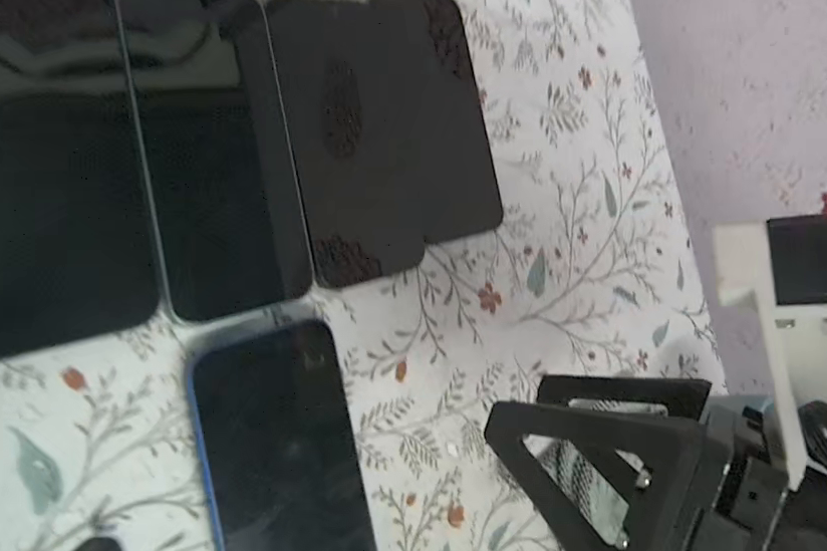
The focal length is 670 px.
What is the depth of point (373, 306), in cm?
36.0
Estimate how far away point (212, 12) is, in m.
0.324
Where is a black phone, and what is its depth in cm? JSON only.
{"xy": [212, 129], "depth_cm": 31.3}
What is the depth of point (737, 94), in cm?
62.1
